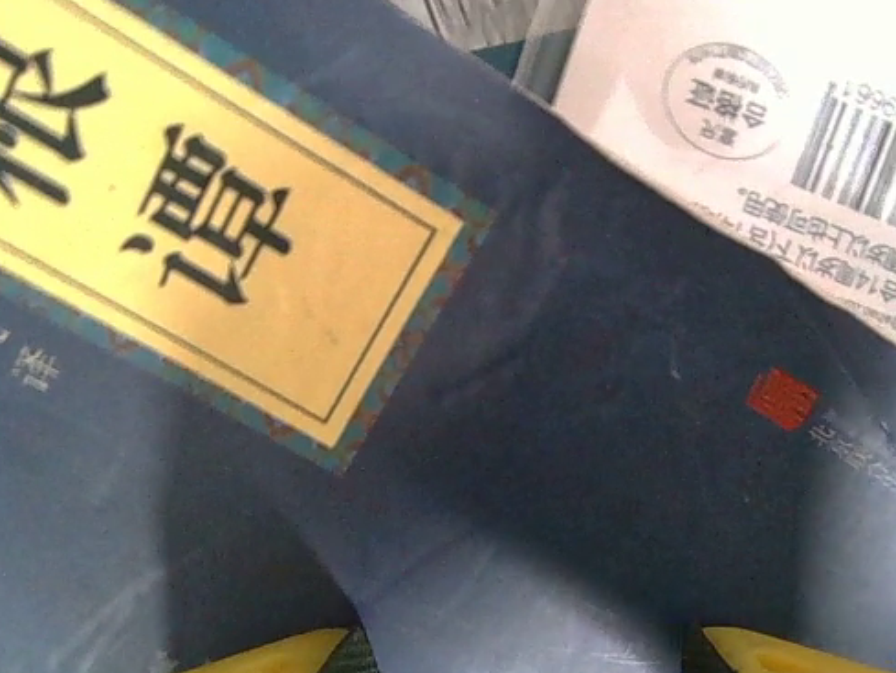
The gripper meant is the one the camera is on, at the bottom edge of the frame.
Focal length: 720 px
To point right at the yellow label at (156,198), the image-frame shift for the gripper is up.
Judging by eye, the yellow label at (156,198) is 0.08 metres from the camera.
Laterally, the yellow label at (156,198) lies away from the gripper tips by 0.04 metres left.
